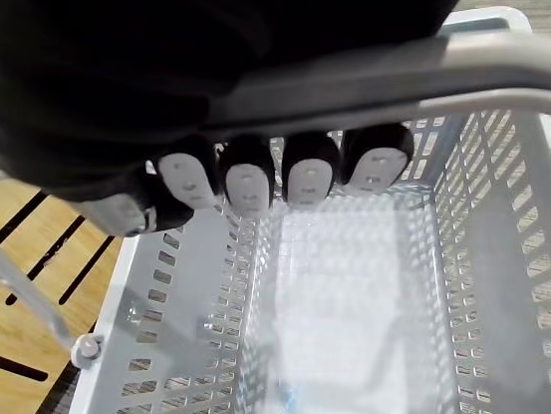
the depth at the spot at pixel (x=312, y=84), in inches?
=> 2.6 in.
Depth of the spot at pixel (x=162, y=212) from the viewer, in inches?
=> 3.7 in.
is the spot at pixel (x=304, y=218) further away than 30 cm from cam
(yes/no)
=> Yes.
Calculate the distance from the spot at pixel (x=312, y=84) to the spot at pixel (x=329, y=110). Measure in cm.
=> 0.8 cm.
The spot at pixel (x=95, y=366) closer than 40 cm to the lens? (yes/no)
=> Yes.
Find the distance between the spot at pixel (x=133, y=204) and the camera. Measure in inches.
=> 3.3 in.
